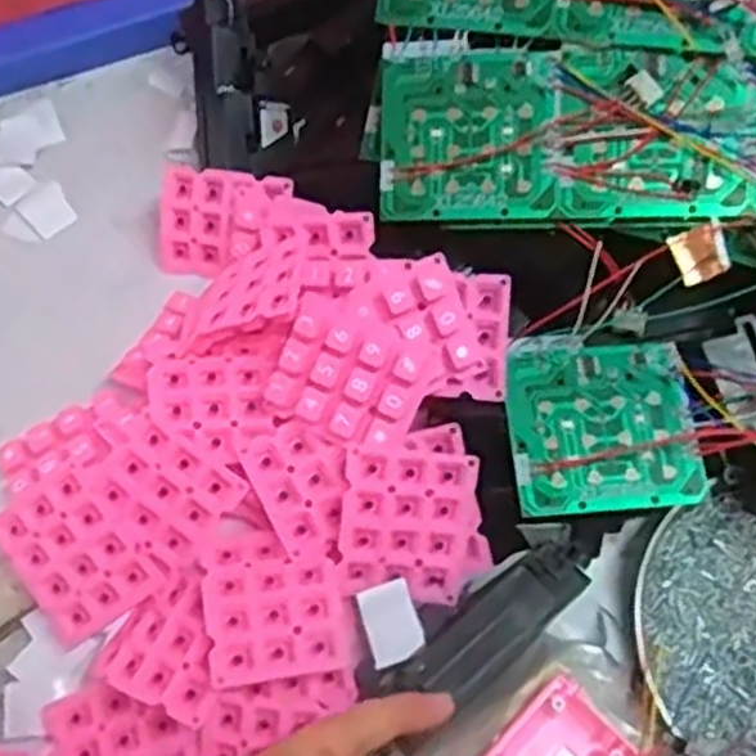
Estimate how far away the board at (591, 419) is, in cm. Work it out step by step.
Opposite edges: (508, 425), (694, 425)
Actual size ≈ 7.4 cm
Size in pixels = 694 − 508 = 186 px
Focal length ≈ 930 px
Depth = focal length × actual size / size in pixels = 930 × 7.4 / 186 = 37.0 cm
